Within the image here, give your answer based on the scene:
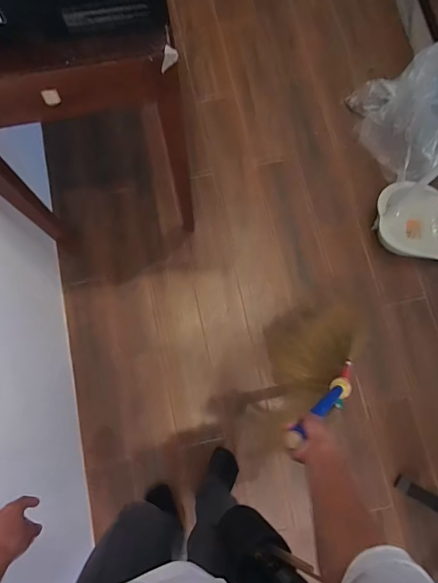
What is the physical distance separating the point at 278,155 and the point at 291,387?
835mm

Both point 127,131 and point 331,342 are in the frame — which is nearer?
point 331,342

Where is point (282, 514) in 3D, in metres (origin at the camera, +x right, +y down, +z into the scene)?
(0.184, 0.650, 1.090)

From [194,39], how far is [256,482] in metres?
1.616

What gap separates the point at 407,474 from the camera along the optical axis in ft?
3.780

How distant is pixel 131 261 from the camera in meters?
1.365

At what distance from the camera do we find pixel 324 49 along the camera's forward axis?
159.8 cm

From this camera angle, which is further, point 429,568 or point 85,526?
point 429,568

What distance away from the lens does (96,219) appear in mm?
1402

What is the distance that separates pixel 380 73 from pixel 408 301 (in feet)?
2.877

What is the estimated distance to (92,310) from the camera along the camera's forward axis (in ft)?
4.241

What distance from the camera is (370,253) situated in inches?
52.30

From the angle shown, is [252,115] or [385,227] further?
[252,115]

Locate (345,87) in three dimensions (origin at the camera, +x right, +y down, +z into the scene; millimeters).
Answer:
(481, -771, 1520)

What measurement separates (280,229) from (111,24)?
0.822 m

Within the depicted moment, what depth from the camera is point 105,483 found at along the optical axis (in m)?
1.170

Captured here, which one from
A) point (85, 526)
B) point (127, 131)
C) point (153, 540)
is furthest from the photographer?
point (127, 131)

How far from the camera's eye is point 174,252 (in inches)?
53.87

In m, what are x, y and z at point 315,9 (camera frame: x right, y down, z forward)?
(0.392, -1.140, 1.638)

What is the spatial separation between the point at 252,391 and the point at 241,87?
1.133m

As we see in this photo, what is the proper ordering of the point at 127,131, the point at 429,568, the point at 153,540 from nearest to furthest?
the point at 153,540 → the point at 429,568 → the point at 127,131

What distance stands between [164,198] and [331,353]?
30.67 inches

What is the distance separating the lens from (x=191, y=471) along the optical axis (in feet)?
3.861
